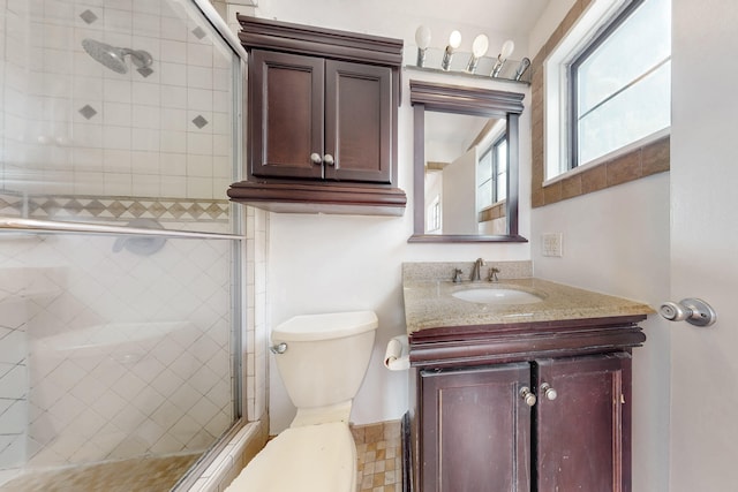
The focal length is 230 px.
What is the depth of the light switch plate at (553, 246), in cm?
113.4
